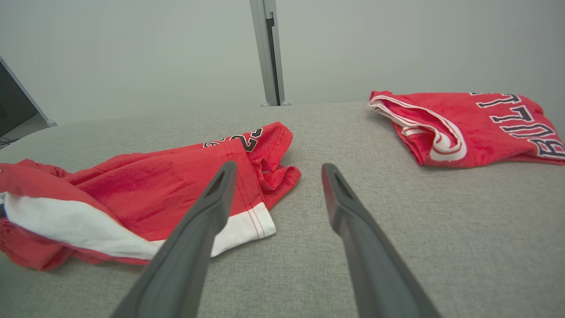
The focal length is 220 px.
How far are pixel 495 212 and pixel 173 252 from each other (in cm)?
27.2

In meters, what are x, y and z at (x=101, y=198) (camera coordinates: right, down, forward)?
(-0.176, 0.042, 0.207)

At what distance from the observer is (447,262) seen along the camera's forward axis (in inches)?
6.63

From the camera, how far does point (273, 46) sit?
632 mm

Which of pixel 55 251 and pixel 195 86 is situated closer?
pixel 55 251

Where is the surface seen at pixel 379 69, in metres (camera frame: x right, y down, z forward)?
(0.287, -0.253, 0.629)

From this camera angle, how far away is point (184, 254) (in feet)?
0.203

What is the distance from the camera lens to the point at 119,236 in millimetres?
158

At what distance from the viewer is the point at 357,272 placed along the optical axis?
0.066 metres

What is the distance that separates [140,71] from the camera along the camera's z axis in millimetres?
721

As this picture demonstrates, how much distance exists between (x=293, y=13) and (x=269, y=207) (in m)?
0.563

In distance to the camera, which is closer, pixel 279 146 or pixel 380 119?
pixel 279 146

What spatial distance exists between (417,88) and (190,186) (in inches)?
27.76

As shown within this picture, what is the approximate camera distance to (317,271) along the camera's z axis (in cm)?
17.3

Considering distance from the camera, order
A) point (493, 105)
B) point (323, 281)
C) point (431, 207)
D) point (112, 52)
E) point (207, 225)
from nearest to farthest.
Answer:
point (207, 225) < point (323, 281) < point (431, 207) < point (493, 105) < point (112, 52)

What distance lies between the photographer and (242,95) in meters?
0.728

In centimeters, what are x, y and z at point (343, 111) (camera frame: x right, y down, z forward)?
(11.1, -7.9, 38.6)

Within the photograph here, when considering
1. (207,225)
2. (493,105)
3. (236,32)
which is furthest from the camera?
(236,32)

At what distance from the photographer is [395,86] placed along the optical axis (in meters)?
0.652

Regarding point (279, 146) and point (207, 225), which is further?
point (279, 146)

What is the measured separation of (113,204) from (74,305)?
0.088m

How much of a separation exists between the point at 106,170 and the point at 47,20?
0.848 metres

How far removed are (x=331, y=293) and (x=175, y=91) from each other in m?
0.788
